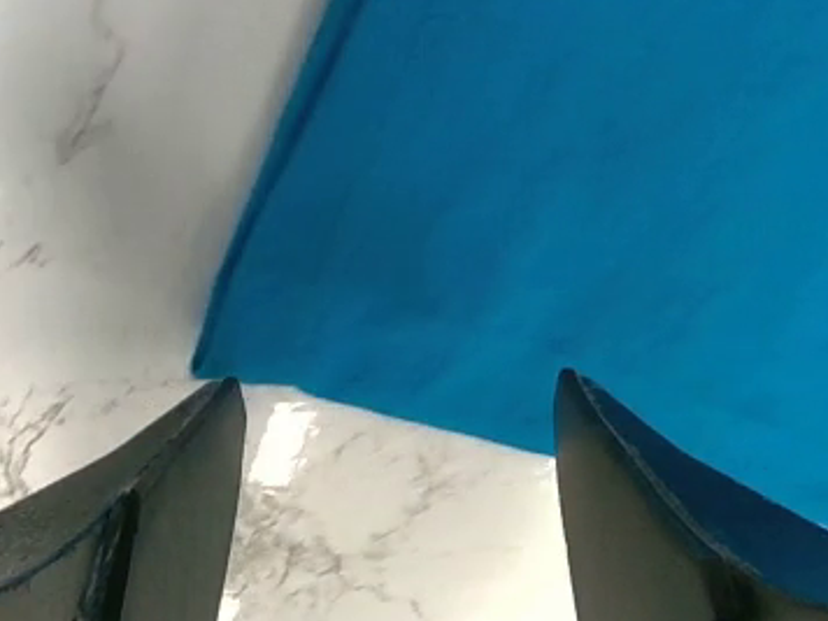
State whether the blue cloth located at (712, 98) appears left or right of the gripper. right
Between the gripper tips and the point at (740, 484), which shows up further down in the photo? the point at (740, 484)
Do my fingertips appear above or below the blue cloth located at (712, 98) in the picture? below
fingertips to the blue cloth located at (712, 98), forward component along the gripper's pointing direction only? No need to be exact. 0.06 m
